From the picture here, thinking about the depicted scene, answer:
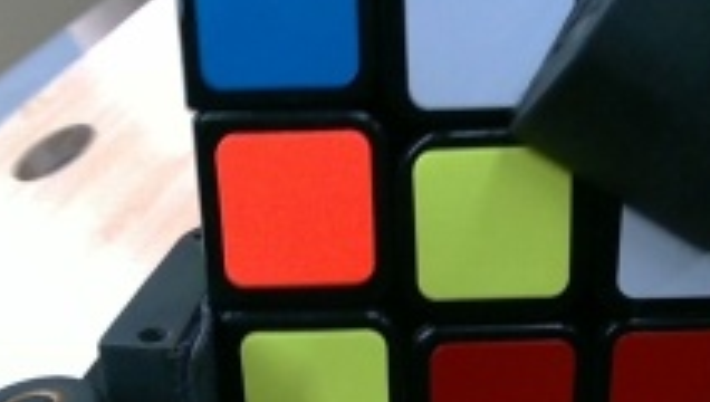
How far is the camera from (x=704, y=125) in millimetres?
75

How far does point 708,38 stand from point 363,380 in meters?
0.05

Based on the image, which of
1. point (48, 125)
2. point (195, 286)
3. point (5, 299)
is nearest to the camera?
point (195, 286)

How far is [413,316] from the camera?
80 millimetres

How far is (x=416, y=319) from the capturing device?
0.08m

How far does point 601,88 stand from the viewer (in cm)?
6.7

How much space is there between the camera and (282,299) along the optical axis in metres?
0.08

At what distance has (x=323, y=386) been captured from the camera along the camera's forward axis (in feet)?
0.27

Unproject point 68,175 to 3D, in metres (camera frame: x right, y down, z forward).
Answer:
(-0.149, -0.012, 0.392)

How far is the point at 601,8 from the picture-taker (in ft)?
0.21

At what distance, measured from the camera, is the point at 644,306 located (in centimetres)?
7.7

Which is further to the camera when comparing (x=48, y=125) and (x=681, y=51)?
(x=48, y=125)

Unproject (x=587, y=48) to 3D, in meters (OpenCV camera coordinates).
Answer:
(0.021, -0.013, 0.064)

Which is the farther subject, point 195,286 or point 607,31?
point 195,286

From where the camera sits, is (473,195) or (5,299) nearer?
(473,195)

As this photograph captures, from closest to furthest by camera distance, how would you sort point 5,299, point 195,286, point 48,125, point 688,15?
point 688,15, point 195,286, point 5,299, point 48,125

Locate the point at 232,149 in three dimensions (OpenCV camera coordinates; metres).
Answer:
(-0.013, -0.005, 0.077)

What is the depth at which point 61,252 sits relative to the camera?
0.34 m

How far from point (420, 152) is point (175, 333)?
1.23 inches

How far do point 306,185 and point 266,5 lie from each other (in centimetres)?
1.8

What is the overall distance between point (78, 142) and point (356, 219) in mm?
375

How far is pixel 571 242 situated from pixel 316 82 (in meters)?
0.03

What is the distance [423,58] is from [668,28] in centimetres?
2.3
